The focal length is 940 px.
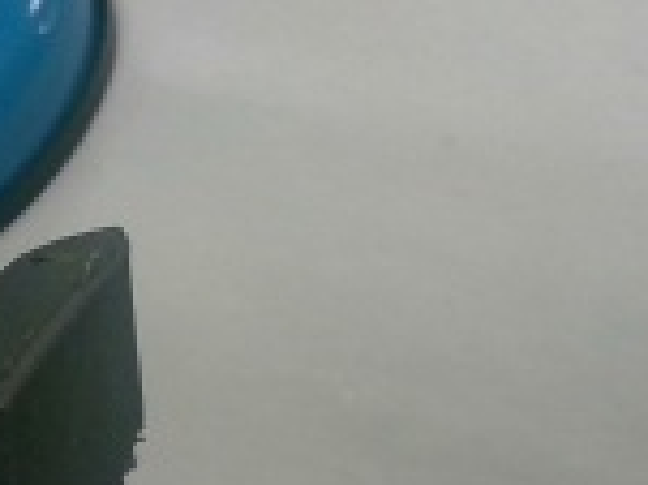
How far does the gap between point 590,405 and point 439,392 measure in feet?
0.08

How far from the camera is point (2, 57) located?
19.1 centimetres

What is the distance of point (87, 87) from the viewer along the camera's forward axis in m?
0.21

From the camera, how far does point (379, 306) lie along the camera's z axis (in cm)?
16.8

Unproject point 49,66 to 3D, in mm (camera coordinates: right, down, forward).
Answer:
(-56, -36, 196)

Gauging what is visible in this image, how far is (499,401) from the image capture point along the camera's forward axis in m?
0.15

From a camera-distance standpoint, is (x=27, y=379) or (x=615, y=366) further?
(x=615, y=366)

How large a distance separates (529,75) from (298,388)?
3.33 inches

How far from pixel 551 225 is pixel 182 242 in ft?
0.23

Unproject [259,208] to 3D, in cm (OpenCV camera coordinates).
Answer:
(-1.3, -0.6, 18.6)

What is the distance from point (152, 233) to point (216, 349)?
32 millimetres

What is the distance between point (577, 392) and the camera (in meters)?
0.15

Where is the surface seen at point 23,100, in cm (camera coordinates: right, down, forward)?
(-6.0, -2.8, 19.1)

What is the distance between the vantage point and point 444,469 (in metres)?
0.15

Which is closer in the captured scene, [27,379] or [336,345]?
[27,379]

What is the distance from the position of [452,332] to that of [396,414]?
0.02 meters

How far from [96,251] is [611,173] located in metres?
0.12

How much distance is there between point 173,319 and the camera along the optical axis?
0.17 meters

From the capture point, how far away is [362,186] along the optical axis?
185 mm

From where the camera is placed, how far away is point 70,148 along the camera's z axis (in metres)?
0.20
